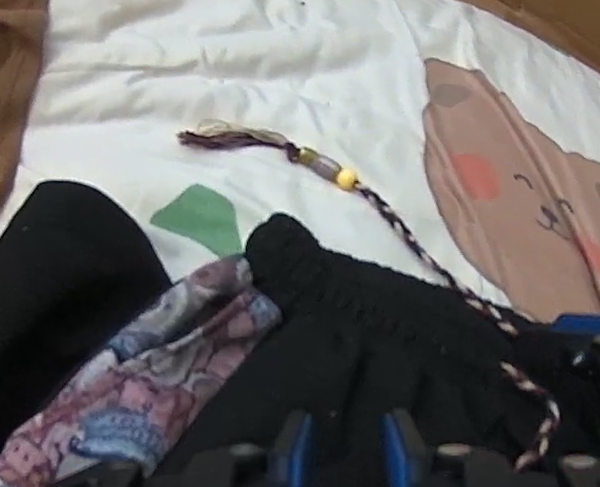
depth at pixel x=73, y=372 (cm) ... 20.8
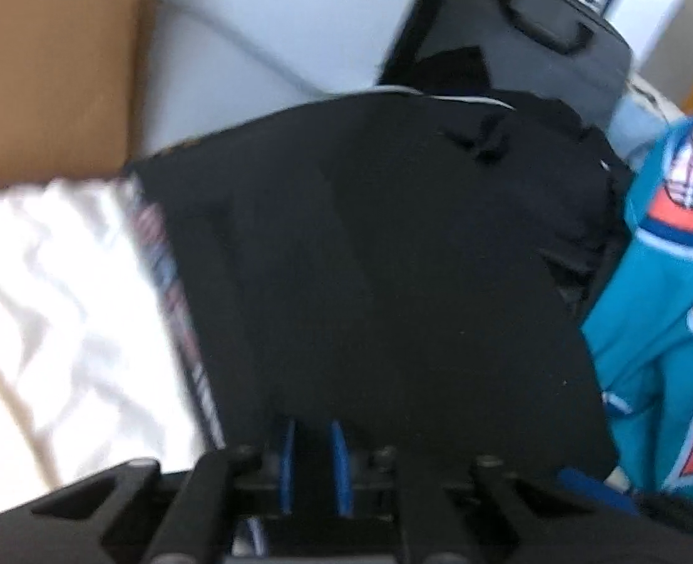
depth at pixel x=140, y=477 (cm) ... 7.9
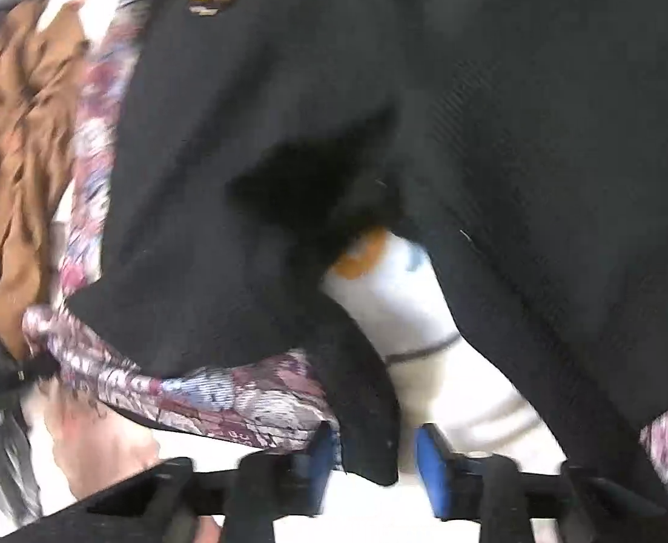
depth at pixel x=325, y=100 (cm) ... 20.5
